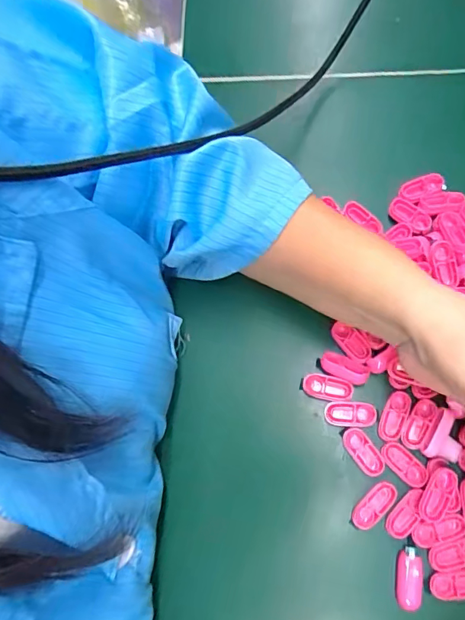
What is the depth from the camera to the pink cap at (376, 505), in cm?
28.4
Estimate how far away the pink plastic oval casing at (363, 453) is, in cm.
29.3
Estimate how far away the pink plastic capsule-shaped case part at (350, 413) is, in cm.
29.9
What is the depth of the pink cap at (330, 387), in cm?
30.5
